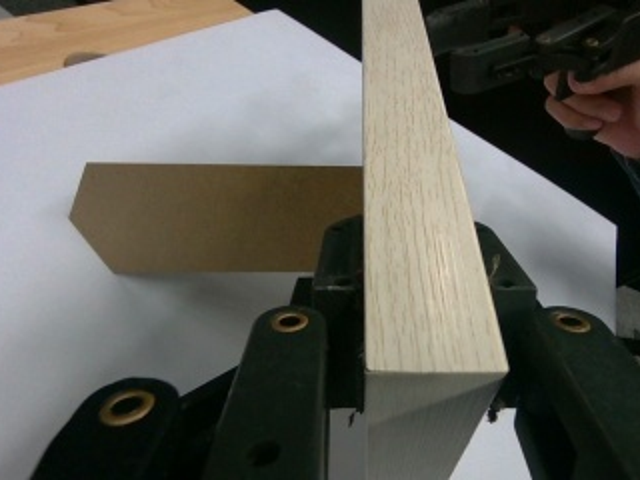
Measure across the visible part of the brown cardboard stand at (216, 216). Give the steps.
Actual span ≈ 5.6 cm
Edge pixels: (216, 270), (217, 164)
Span in the image = √((217 − 216)² + (270 − 164)²) = 106 px
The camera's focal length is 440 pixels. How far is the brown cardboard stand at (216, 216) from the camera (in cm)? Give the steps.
Depth = focal length × actual span ÷ span in the image = 440 × 5.6 ÷ 106 = 23.2 cm
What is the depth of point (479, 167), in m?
0.49
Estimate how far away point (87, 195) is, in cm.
22.8
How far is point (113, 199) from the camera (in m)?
0.23
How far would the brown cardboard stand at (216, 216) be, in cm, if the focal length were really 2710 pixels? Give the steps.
Depth = focal length × actual span ÷ span in the image = 2710 × 5.6 ÷ 106 = 143.2 cm
